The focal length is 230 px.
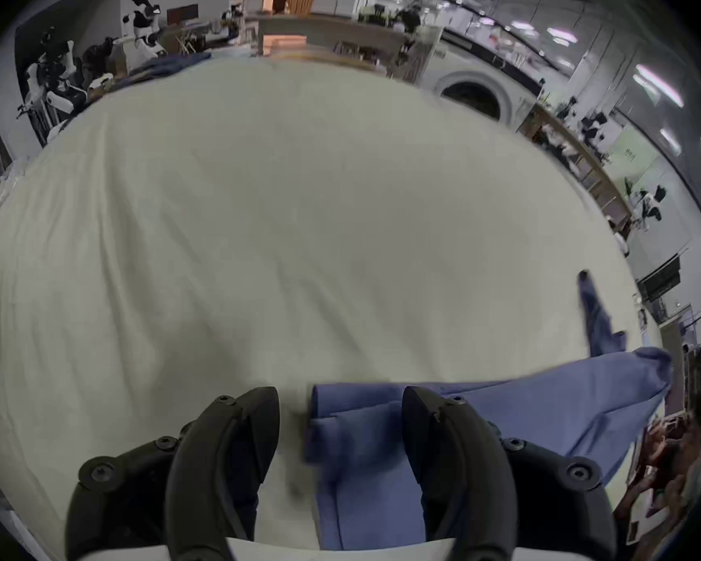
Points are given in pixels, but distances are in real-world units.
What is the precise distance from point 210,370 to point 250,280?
5.7 cm

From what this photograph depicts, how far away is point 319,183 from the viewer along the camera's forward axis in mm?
181

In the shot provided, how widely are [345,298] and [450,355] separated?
0.252 ft

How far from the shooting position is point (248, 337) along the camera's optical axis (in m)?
0.11

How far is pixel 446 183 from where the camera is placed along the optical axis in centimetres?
23.0

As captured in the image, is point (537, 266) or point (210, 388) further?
point (537, 266)

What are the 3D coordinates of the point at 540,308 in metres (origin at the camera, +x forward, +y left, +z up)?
(0.179, -0.188, -0.026)

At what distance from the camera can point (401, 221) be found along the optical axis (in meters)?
0.18

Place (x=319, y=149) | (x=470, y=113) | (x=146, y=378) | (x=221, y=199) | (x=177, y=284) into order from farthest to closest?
(x=470, y=113) → (x=319, y=149) → (x=221, y=199) → (x=177, y=284) → (x=146, y=378)

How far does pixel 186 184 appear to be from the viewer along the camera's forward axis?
0.15 metres

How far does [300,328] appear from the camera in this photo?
0.403ft

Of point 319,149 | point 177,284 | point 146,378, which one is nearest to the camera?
point 146,378

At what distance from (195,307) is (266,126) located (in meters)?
0.22

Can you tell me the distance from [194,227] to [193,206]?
0.02 metres

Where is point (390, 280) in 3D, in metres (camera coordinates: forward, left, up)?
(0.151, -0.026, 0.000)

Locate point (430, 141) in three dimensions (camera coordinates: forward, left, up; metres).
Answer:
(0.282, -0.116, 0.199)

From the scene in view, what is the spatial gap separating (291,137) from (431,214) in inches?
6.37

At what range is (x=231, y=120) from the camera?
0.21 m

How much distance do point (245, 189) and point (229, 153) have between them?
6.1cm

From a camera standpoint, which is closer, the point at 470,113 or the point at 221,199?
the point at 221,199

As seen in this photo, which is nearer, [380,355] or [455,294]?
[380,355]

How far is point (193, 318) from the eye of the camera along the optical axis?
10.9 centimetres

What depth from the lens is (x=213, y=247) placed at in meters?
0.13
